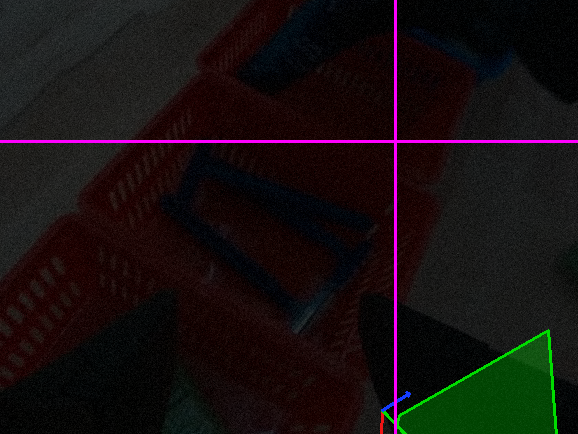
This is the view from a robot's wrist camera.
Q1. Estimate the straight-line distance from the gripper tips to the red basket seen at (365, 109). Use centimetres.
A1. 26.7 centimetres

